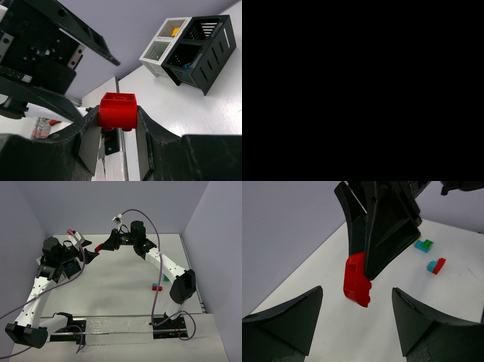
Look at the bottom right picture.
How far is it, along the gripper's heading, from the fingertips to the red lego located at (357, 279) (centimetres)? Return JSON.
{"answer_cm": 1.3}
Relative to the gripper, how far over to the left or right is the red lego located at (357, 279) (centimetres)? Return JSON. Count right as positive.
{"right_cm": 0.1}
